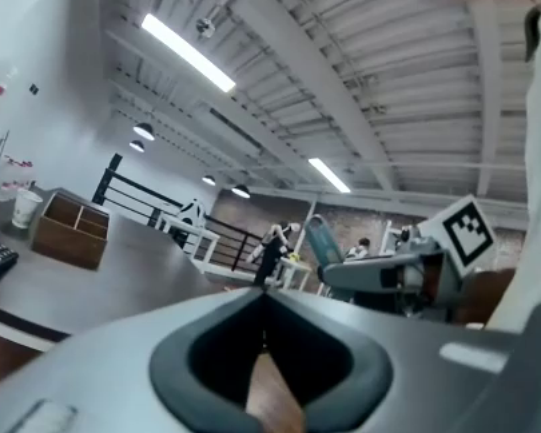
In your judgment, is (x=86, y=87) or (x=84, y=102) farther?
(x=84, y=102)

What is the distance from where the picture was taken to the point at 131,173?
15.712 feet

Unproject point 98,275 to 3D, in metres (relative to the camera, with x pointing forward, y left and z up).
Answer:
(0.394, 0.414, -0.156)

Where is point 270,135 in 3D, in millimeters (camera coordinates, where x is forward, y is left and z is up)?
(3778, -9, 1596)

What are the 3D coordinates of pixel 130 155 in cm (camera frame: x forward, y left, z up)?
(478.5, 396.0, 164.7)

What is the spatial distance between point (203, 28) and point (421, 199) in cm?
437.9

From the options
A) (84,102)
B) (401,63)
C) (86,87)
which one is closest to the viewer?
(401,63)

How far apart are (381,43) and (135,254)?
2438 millimetres

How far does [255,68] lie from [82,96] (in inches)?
131.50

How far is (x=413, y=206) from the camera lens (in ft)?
11.851

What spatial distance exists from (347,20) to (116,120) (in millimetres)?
6023

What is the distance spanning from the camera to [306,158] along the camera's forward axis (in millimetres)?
4402

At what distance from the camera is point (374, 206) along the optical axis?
4.190 m

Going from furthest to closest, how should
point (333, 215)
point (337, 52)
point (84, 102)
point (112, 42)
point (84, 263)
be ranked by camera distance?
point (333, 215)
point (84, 102)
point (112, 42)
point (337, 52)
point (84, 263)

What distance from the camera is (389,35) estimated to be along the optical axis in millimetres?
1244

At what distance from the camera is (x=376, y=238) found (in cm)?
394.5

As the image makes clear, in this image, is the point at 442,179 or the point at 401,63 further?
the point at 442,179

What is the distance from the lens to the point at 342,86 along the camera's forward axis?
2023 mm

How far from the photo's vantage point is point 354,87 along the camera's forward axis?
203.9 cm

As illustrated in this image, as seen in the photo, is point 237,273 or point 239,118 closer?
point 239,118

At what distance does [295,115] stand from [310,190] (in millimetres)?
2517

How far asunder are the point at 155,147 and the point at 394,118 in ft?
18.534

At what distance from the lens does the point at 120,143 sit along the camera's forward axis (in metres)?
4.633
